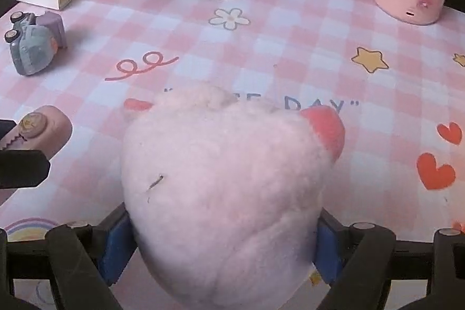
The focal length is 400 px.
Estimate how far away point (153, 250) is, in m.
0.106
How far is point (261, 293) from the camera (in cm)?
10.3
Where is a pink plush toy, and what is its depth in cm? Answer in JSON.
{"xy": [226, 191], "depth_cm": 10.2}
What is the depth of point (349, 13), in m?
0.400
